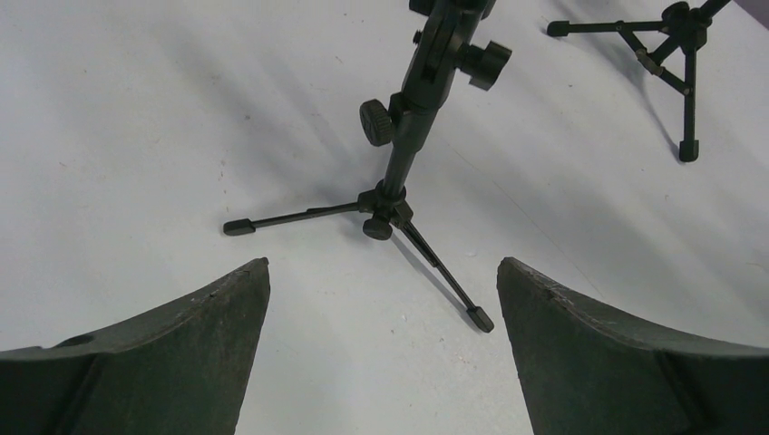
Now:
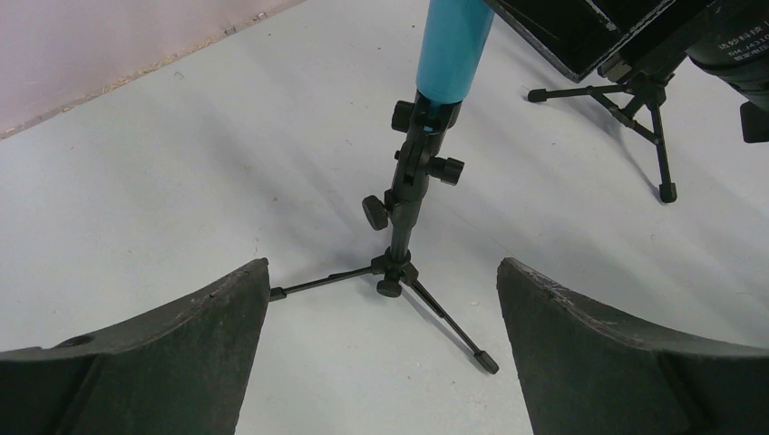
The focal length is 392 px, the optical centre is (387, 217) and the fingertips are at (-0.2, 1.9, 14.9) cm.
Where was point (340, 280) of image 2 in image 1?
[320, 216]
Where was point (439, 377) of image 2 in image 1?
[426, 333]
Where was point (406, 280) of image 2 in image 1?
[398, 221]
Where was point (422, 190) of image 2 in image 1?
[443, 93]
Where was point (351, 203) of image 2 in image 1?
[337, 130]
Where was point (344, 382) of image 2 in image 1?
[317, 332]
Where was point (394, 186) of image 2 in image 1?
[405, 85]
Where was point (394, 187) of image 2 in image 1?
[405, 86]
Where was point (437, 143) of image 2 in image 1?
[471, 28]
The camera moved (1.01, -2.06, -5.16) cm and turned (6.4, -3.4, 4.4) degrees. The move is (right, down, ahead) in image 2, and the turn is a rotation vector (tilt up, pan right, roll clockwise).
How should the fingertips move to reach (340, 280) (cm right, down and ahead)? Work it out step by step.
In image 1: (320, 216)
Lens distortion: small
Corrected for the turn = (320, 216) rotated by (-6.4, 3.4, -4.4) degrees = (345, 264)
Shift in y = 264 - 280 = -16 px
Pixels from centre = 264 - 217 = 47 px
Depth = (focal length × move down - pixels from centre × move ahead) / shift = (392 × (-2.06) - 47 × (-5.16)) / (-16) = (-807.52 - (-242.52)) / (-16) = -565 / (-16) = 35.3 cm
Right of the camera = (x - centre x) × depth / focal length = (340 - 387) × 35.3 / 392 = -4.2 cm
Down from the camera = (y - centre y) × depth / focal length = (280 - 217) × 35.3 / 392 = 5.7 cm
From the fingertips = (right, down, depth) - fingertips = (-4.2, 5.7, 35.3) - (-0.2, 1.9, 14.9) = (-4.0, 3.8, 20.4) cm
Is that point where the fingertips would close? no
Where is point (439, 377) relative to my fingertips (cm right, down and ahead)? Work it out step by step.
In image 1: (426, 333)
Lens distortion: small
Corrected for the turn = (426, 333) rotated by (-6.4, 3.4, -4.4) degrees = (463, 379)
Shift in x = 463 - 439 = 24 px
Pixels from centre = 463 - 387 = 76 px
Depth = (focal length × move right - pixels from centre × move ahead) / shift = (392 × 1.01 - 76 × (-5.16)) / 24 = (395.92 - (-392.16)) / 24 = 788.08 / 24 = 32.8 cm
Right of the camera = (x - centre x) × depth / focal length = (439 - 387) × 32.8 / 392 = 4.4 cm
Down from the camera = (y - centre y) × depth / focal length = (377 - 217) × 32.8 / 392 = 13.4 cm
From the fingertips = (right, down, depth) - fingertips = (4.4, 13.4, 32.8) - (-0.2, 1.9, 14.9) = (4.6, 11.5, 17.9) cm
Is that point where the fingertips would close? no
